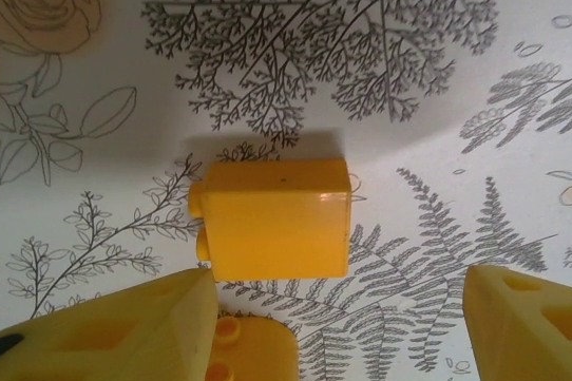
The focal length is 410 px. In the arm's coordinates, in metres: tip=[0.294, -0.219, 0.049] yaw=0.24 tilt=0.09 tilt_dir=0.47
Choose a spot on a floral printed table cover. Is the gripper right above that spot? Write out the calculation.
Floral printed table cover: pixel (457, 36)
Where the gripper would land: (334, 232)
Gap right in the image ≈ 0.033 m
Gap up in the image ≈ 0.048 m
Image right, in the arm's axes = (cos(yaw), sin(yaw)) = (cos(0.24), sin(0.24)) = (0.971, 0.238)
Image up, in the arm's axes = (-sin(yaw), cos(yaw)) = (-0.238, 0.971)
Move = gap right × image right + gap up × image up = 0.033 × (0.971, 0.238) + 0.048 × (-0.238, 0.971) = (0.021, 0.054) m
New position = tip + move = (0.294, -0.219) + (0.021, 0.054) = (0.315, -0.165) m
Distance to move = √(0.021² + 0.054²) = 0.058 m
Lined up (within 0.02 m)? 0.058 ≥ 0.02, so no
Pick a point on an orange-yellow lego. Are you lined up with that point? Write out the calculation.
Orange-yellow lego: pixel (277, 215)
Where the gripper would land: (334, 232)
Gap right in the image ≈ -0.014 m
Gap up in the image ≈ 0.006 m
Image right, in the arm's axes = (cos(yaw), sin(yaw)) = (cos(0.24), sin(0.24)) = (0.971, 0.238)
Image up, in the arm's axes = (-sin(yaw), cos(yaw)) = (-0.238, 0.971)
Move = gap right × image right + gap up × image up = -0.014 × (0.971, 0.238) + 0.006 × (-0.238, 0.971) = (-0.015, 0.002) m
New position = tip + move = (0.294, -0.219) + (-0.015, 0.002) = (0.279, -0.217) m
Distance to move = √((-0.015)² + 0.002²) = 0.015 m
Lined up (within 0.02 m)? 0.015 < 0.02, so yes
